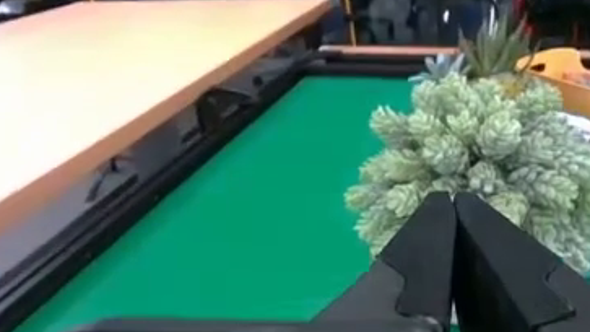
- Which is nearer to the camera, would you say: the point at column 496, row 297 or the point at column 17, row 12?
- The point at column 496, row 297.
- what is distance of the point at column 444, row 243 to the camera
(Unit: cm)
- Roughly 7.9 centimeters.
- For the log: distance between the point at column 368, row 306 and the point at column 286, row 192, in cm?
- Roughly 42.9 centimeters.
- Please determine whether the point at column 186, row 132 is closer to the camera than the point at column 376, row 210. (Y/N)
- N.
